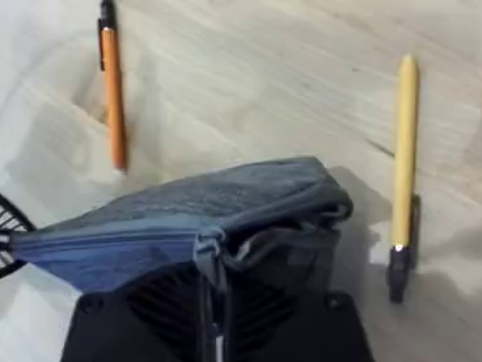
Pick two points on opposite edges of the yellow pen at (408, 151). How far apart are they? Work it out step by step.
Physical size ≈ 14.6 cm
Endpoints: (399, 302), (414, 55)
Size in pixels = √((414 - 399)² + (302 - 55)²) = 247 px
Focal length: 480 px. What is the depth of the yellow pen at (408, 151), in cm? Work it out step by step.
Depth = focal length × physical size / size in pixels = 480 × 14.6 / 247 = 28.4 cm
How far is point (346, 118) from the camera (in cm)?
30.5
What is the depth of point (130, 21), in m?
0.386
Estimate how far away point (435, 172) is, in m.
0.280
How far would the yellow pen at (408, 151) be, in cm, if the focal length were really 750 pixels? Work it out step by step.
Depth = focal length × physical size / size in pixels = 750 × 14.6 / 247 = 44.3 cm
